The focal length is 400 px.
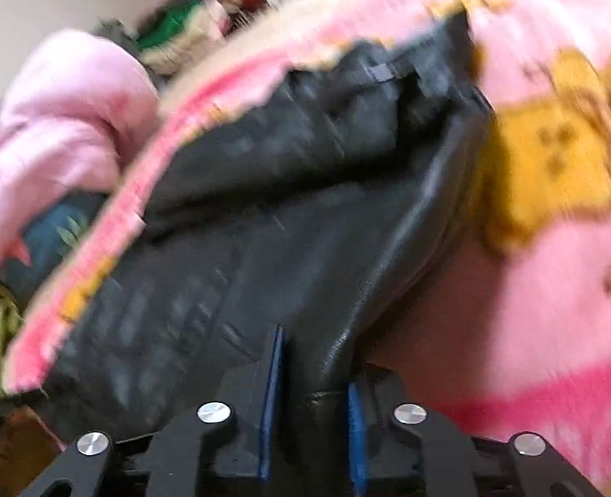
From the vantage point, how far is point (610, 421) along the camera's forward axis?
108 mm

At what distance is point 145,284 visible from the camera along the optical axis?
380 millimetres

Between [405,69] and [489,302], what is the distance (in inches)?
9.48

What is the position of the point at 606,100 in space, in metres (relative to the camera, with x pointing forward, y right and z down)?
(0.198, 0.205, -0.100)

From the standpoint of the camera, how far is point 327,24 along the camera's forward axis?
819mm

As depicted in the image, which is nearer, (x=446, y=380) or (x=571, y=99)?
(x=446, y=380)

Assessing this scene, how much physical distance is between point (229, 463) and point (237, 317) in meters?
0.189

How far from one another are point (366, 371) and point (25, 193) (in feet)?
3.133

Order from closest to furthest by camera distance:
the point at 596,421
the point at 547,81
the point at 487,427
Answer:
the point at 596,421, the point at 487,427, the point at 547,81

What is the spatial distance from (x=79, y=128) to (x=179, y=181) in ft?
2.089

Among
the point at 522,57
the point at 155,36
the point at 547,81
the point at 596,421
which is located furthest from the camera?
the point at 155,36

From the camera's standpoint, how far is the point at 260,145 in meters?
0.409

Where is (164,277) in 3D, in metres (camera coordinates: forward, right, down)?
(0.367, -0.137, 0.028)

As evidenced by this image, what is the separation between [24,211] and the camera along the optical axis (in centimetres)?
76.3

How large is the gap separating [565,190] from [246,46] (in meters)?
1.479

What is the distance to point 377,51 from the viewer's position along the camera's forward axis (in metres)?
0.441

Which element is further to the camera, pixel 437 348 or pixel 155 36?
pixel 155 36

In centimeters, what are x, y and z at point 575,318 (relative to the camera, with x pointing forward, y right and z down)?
(13.8, 11.5, 3.0)

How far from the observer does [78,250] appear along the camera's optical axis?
0.812 meters

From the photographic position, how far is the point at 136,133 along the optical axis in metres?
1.090

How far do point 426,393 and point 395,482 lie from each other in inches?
4.49

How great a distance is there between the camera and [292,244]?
0.286 meters
